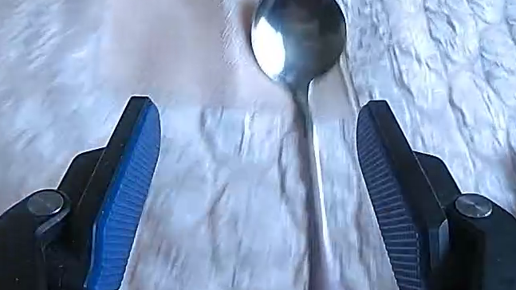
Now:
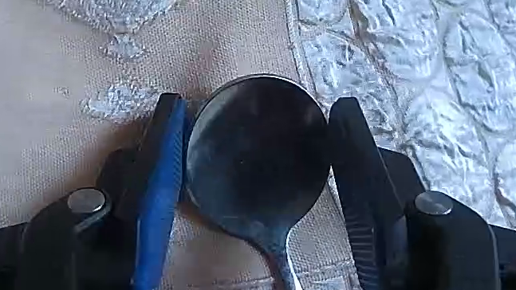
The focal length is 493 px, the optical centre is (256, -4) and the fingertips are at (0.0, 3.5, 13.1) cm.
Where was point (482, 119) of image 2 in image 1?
[445, 49]
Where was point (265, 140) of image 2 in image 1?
[304, 13]
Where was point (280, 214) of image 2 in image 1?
[306, 66]
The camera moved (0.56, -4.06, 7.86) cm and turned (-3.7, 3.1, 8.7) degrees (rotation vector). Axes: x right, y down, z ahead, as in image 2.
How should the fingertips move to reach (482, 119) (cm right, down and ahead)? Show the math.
Match in image 1: (445, 49)
Lens distortion: too large to triangulate
Estimated depth ≈ 14.1 cm
Right of the camera ≈ 7.2 cm
Down from the camera ≈ 3.9 cm
Offset = (right, down, depth) − fingertips = (7.2, 3.9, 14.1) − (0.0, 3.5, 13.1) = (7.2, 0.4, 1.0) cm
Is that point where the fingertips would close? no
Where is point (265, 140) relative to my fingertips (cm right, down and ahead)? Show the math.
Match in image 1: (304, 13)
Lens distortion: small
Without the rotation = (304, 13) rotated by (3.7, -3.1, -8.7) degrees = (277, -24)
Disparity in y = -24 − 140 = -164 px
Pixels from centre = -24 − (-4) = -20 px
Depth = (focal length × move down − pixels from centre × move ahead) / disparity = (493 × (-4.06) − (-20) × 7.86) / (-164) = (-2001.58 − (-157.2)) / (-164) = -1844.38 / (-164) = 11.2 cm
Right of the camera = (x − centre x) × depth / focal length = (265 − 256) × 11.2 / 493 = 0.2 cm
Down from the camera = (y − centre y) × depth / focal length = (140 − (-4)) × 11.2 / 493 = 3.3 cm
Offset = (right, down, depth) − fingertips = (0.2, 3.3, 11.2) − (0.0, 3.5, 13.1) = (0.2, -0.2, -1.9) cm
Is that point where the fingertips would close? yes
